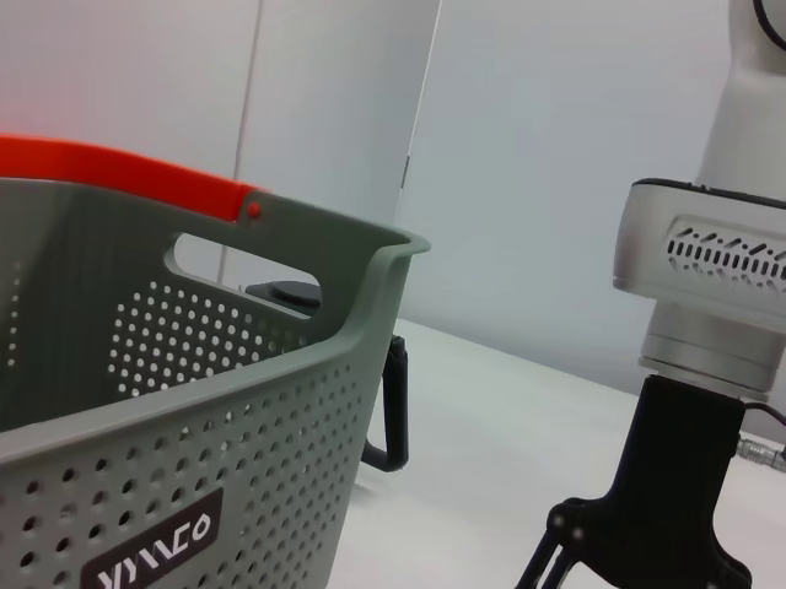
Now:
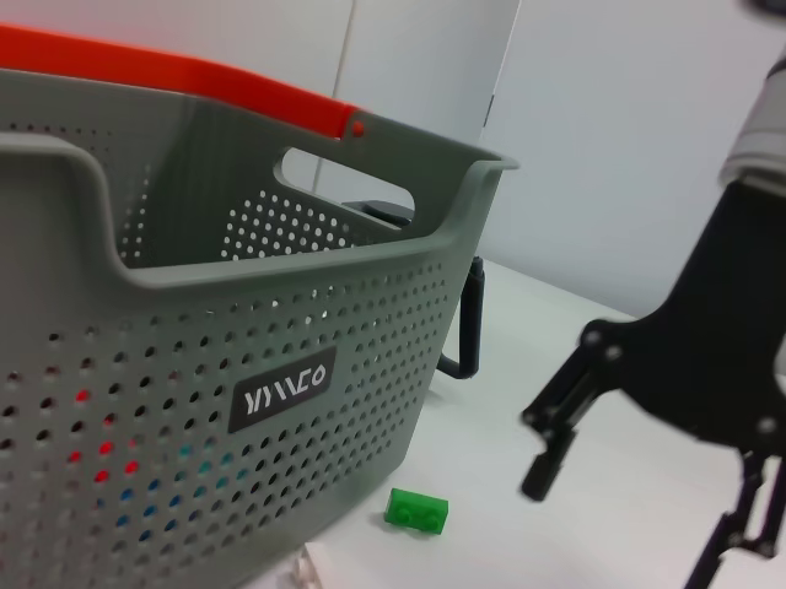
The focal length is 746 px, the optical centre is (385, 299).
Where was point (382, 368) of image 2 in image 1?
[287, 496]
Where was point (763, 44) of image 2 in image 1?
[670, 94]
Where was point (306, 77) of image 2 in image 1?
[203, 152]
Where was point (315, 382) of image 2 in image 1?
[197, 536]
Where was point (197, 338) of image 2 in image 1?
[17, 523]
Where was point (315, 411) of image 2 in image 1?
[201, 569]
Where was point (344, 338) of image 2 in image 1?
[232, 475]
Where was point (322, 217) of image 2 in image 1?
[221, 308]
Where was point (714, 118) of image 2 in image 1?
[628, 169]
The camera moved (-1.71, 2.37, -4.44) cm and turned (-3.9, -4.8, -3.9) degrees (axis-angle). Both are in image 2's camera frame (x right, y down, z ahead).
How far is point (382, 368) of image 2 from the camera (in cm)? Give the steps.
Match in image 1: (287, 496)
Lens distortion: small
Without the rotation = (287, 496) rotated by (3.9, 4.8, 3.9) degrees = (340, 436)
Disparity in y = 436 - 368 = 68 px
Pixels from centre = 436 - 299 = 137 px
Depth = (focal length * move down - pixels from centre * move ahead) / disparity = (746 * 2.37 - 137 * (-4.44)) / 68 = (1768.02 - (-608.28)) / 68 = 2376.3 / 68 = 34.9 cm
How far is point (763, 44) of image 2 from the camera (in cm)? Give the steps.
Match in image 1: (670, 94)
Lens distortion: small
Without the rotation = (670, 94) rotated by (3.9, 4.8, 3.9) degrees = (767, 53)
Disparity in y = 53 - 44 = 9 px, too small to triangulate
Depth by eye: about 84.2 cm
